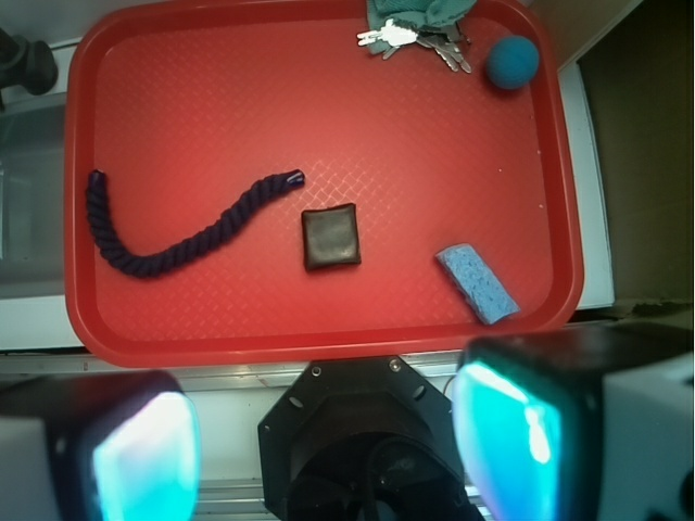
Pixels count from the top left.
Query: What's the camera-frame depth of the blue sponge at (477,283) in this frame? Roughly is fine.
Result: 280 millimetres
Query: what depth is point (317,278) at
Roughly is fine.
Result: 290 millimetres
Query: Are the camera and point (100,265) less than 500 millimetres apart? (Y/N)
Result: Y
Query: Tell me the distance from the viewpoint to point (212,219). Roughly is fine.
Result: 292 millimetres
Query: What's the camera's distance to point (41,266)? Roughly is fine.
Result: 298 millimetres
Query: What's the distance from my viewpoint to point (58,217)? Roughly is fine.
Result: 300 millimetres
